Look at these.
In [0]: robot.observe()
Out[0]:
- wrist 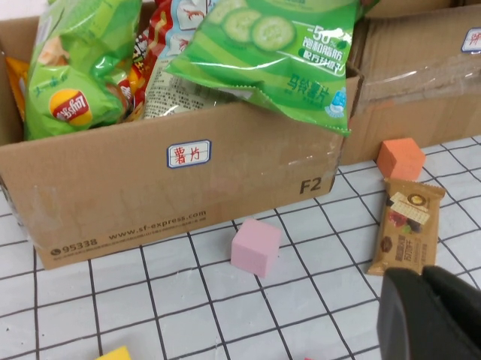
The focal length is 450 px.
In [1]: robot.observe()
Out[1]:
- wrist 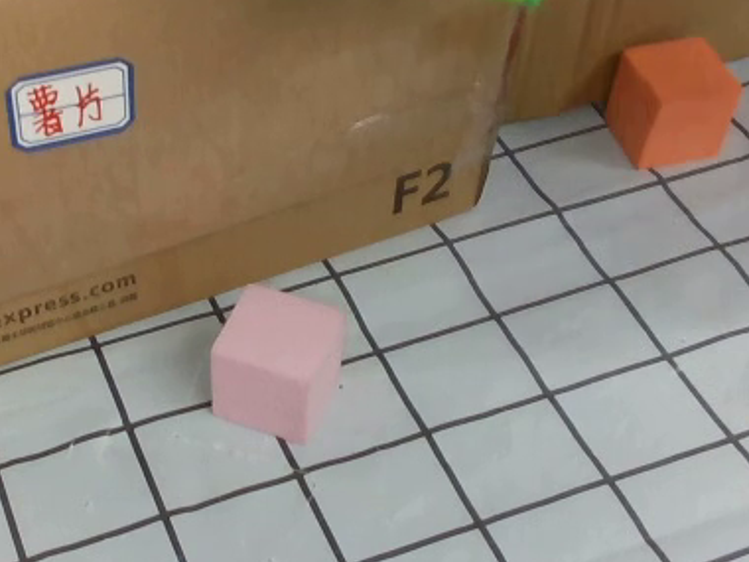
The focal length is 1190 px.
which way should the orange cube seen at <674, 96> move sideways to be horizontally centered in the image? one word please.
left
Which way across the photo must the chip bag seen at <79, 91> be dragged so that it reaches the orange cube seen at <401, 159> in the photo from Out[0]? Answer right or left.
right
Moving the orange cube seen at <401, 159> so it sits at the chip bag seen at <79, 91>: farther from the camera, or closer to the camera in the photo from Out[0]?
closer
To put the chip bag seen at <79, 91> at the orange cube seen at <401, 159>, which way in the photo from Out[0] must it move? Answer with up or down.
down
